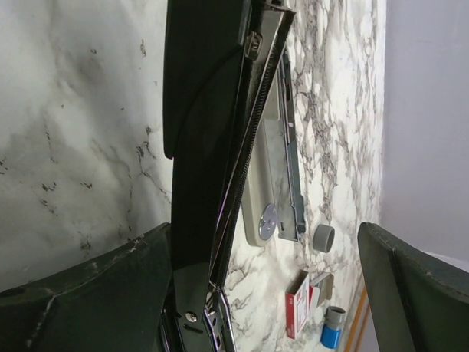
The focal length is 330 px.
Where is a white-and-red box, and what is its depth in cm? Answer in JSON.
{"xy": [299, 291], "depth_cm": 34.9}
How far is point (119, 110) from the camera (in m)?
0.13
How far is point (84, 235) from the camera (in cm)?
12.6
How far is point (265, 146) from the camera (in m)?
0.21
